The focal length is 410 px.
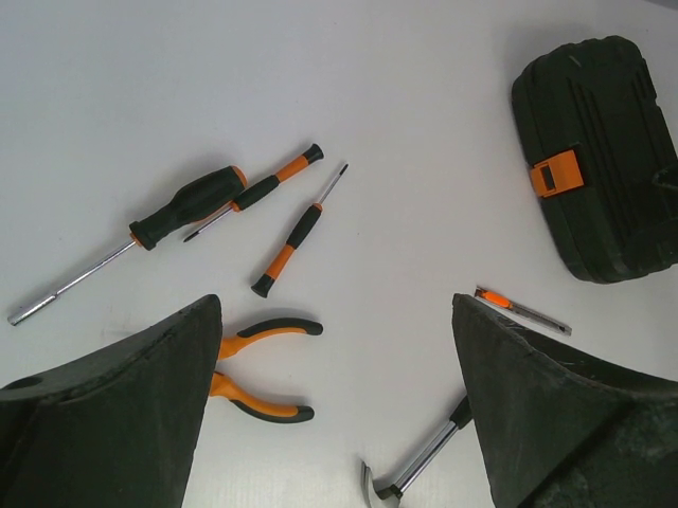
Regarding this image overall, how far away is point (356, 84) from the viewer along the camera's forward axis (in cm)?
40.5

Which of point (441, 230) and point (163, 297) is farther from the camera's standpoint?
point (441, 230)

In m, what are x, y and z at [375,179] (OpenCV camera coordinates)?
(0.032, -0.073, 0.398)

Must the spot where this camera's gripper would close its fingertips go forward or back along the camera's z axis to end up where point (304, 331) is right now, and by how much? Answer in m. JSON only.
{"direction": "forward", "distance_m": 0.200}

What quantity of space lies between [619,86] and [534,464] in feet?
1.527

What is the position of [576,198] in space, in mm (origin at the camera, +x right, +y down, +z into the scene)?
(231, -55, 402)

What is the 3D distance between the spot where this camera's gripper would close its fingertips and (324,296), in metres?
0.221

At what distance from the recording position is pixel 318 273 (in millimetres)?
370

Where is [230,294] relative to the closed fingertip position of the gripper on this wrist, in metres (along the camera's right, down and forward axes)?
(-0.091, 0.015, 0.196)

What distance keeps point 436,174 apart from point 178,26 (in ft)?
0.904

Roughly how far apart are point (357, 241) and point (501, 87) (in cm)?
25.1

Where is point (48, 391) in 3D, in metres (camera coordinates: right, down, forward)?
(-0.049, 0.023, 0.068)

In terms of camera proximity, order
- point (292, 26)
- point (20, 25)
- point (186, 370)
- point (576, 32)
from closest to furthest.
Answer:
point (186, 370)
point (20, 25)
point (292, 26)
point (576, 32)

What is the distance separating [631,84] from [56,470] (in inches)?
21.37

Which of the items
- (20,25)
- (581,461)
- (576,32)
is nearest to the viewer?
(581,461)

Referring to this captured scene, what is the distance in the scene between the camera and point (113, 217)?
1.070 feet

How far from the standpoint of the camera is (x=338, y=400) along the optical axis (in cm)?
36.1

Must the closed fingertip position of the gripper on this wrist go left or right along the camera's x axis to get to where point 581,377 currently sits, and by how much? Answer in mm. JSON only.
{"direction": "right", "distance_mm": 46}

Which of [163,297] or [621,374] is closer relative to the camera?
[621,374]

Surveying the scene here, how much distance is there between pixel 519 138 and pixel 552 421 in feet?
1.443

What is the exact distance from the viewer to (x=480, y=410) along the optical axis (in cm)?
12.1

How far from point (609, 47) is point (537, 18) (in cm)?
10.4

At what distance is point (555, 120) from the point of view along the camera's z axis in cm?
39.7

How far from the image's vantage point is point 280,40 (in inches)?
15.25

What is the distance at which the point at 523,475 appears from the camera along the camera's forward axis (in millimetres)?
92

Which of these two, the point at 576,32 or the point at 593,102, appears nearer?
the point at 593,102

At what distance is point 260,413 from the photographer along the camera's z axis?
327mm
